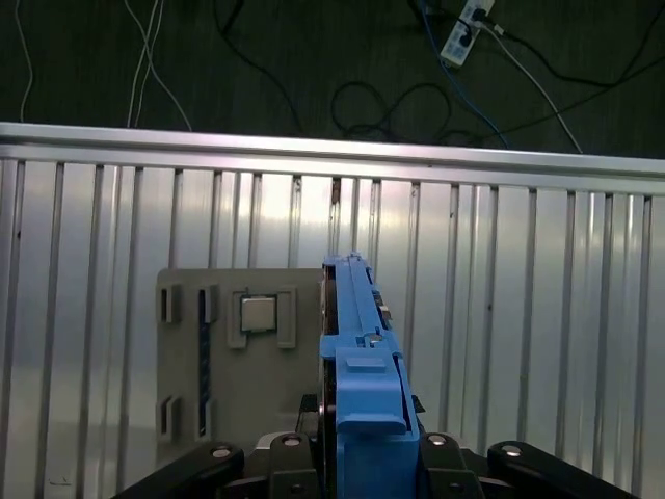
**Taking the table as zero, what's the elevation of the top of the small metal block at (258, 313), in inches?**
0.8 inches

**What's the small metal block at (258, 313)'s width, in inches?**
1.2 inches

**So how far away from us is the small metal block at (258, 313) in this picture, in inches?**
15.5 inches

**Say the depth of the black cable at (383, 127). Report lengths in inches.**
50.2 inches

